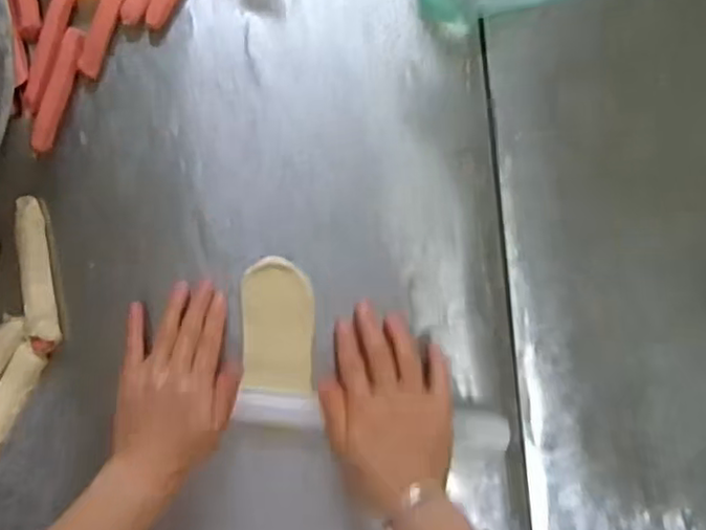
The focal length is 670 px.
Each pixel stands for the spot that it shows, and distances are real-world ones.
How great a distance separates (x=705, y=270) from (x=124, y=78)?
0.535 meters

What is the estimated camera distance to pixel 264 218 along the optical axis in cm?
60.1

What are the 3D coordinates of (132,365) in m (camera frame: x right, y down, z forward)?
(-0.188, 0.084, 0.557)

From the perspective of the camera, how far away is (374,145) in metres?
0.615

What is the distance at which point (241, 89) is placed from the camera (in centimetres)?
59.3

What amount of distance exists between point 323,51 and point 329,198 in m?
0.135

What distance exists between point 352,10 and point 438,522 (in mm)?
423

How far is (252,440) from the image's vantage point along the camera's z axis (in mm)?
601

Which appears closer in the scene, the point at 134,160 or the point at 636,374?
the point at 134,160

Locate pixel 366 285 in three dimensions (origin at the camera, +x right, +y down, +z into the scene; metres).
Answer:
(0.006, 0.015, 0.626)

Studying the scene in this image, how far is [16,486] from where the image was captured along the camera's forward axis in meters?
0.577

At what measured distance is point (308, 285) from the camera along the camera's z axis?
61.4cm

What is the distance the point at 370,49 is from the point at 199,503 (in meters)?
0.419

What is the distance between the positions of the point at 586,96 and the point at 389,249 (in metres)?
0.221

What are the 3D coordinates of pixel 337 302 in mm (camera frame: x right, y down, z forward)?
(-19, 30, 621)

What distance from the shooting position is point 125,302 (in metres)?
0.584

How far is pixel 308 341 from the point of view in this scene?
24.22 inches

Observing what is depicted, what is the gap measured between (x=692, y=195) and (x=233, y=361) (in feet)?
1.391

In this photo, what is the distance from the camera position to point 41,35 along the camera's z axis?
1.817ft
